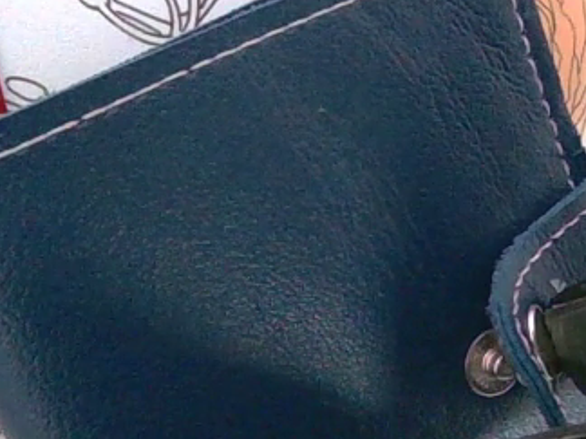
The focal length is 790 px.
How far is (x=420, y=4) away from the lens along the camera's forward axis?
0.090m

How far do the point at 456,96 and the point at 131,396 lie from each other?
0.050m

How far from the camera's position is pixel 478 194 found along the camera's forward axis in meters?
0.094

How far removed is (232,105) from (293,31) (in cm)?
1.1

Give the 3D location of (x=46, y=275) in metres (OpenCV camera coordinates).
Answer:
(-0.024, 0.006, 0.081)

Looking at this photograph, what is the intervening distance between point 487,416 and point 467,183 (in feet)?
0.098

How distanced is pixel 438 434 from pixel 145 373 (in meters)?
0.036

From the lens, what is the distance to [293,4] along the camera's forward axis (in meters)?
0.087

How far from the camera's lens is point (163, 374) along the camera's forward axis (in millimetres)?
85

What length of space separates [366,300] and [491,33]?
0.036 meters

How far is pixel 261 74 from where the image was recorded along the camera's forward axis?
8.6 cm

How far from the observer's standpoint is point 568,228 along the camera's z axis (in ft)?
0.321

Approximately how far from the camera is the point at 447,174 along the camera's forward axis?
0.305 ft

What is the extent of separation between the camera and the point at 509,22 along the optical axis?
94mm

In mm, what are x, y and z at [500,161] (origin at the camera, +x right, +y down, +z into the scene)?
(26, -7, 95)

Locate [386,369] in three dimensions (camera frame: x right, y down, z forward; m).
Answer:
(0.011, 0.018, 0.092)

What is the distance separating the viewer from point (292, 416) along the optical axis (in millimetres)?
89
